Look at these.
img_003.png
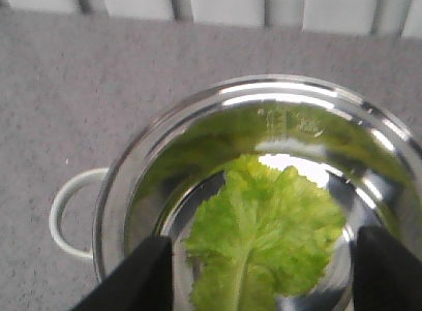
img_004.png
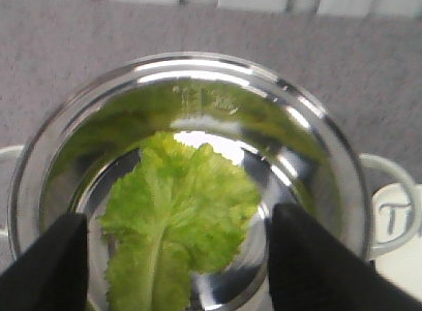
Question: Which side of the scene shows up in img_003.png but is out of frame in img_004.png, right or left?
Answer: left

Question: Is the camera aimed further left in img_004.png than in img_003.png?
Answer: no

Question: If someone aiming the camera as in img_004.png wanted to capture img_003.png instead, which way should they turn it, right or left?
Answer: left

